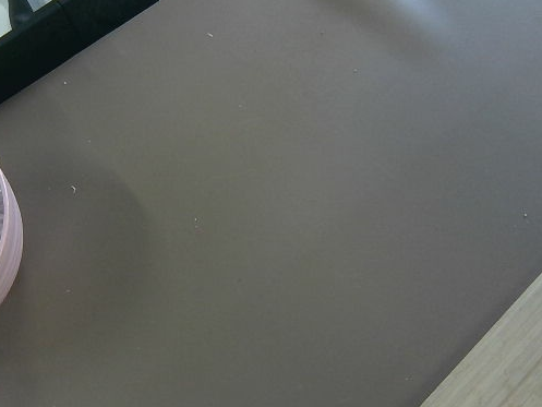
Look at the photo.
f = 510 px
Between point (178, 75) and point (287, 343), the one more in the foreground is point (287, 343).
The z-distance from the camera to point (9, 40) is 18.9 inches.
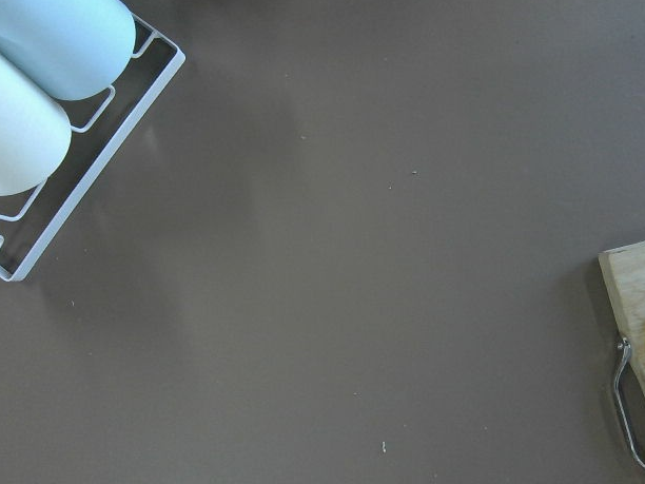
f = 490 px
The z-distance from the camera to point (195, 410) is 14.8 inches.
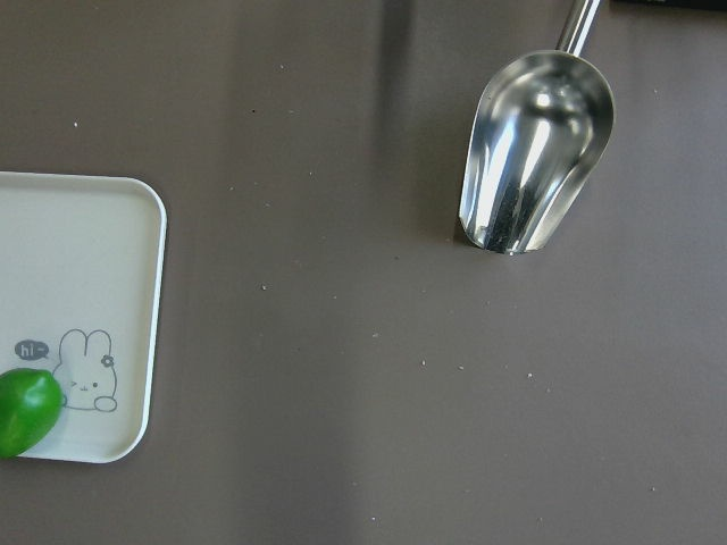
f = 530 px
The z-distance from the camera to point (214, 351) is 16.3 inches.
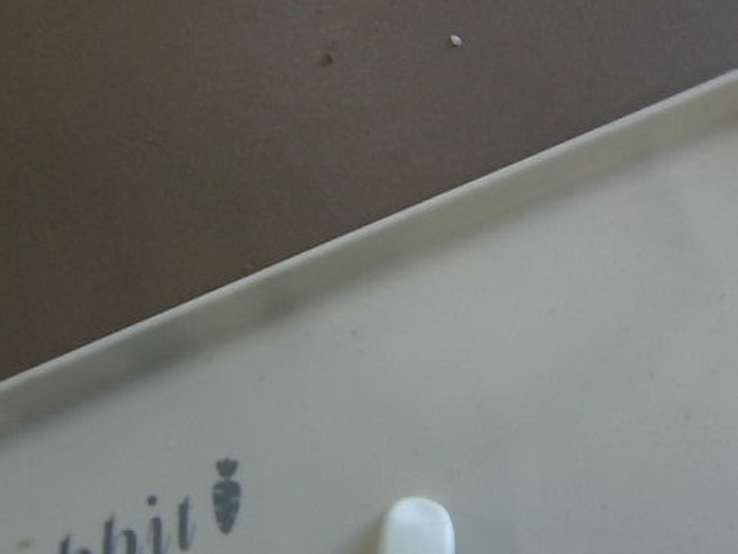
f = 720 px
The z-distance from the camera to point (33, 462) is 7.0 inches.
